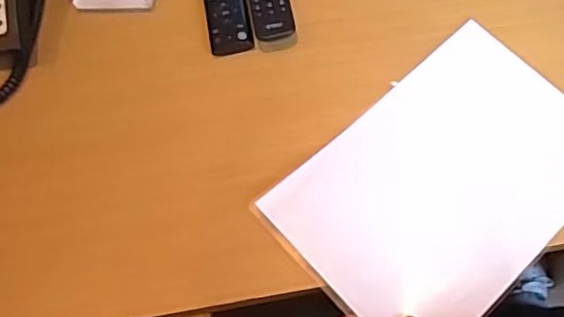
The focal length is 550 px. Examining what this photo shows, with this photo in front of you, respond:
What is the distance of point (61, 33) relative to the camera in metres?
0.638

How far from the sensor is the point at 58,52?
63.1 centimetres

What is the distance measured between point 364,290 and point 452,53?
25.1 centimetres

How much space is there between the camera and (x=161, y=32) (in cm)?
61.0

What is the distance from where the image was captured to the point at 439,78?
53.4 cm

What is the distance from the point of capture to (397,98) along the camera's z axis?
53.9 cm

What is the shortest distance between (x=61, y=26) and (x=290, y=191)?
0.320 metres

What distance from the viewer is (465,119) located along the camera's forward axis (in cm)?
51.9

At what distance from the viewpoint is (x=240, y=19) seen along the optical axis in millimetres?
589

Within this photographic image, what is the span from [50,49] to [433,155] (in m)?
0.419

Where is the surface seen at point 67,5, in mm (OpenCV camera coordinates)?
(-224, -168, 648)

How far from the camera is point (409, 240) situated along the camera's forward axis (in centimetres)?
49.5

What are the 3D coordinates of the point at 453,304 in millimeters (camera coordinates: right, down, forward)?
(149, 125, 456)

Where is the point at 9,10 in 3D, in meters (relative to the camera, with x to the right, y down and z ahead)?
(-0.263, -0.150, 0.611)

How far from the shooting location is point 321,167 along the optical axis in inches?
20.82
